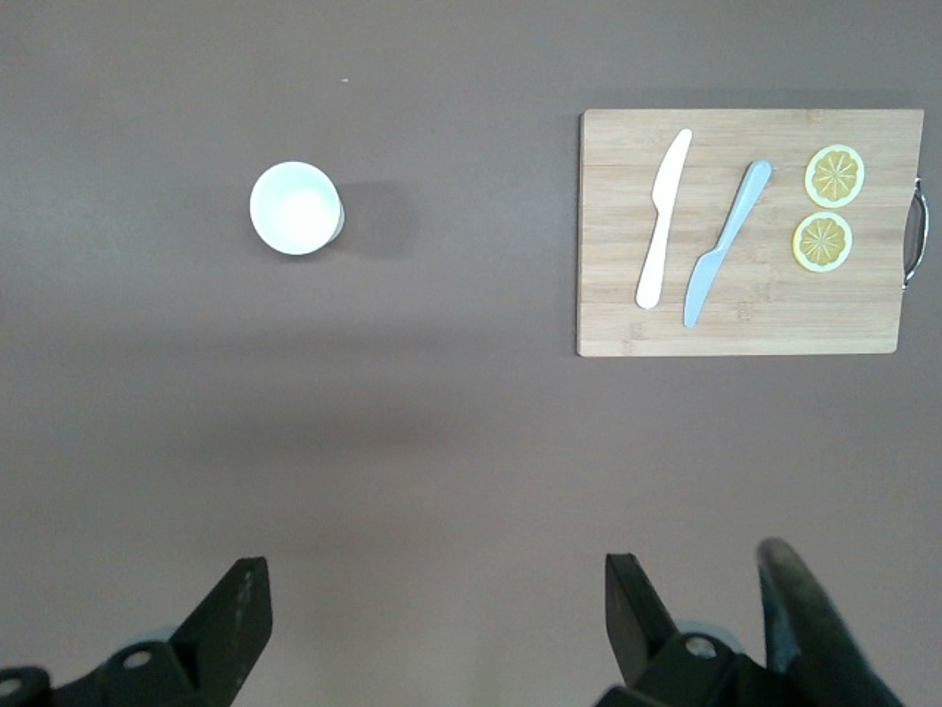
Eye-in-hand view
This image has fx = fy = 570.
Pushed sideways the short way to the frame's border, which border does the white cup hit, left or right? Answer in JSON. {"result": "left"}
If the photo were rotated 360 degrees, which side would the white cup end up on, right or left? Answer in JSON. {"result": "left"}
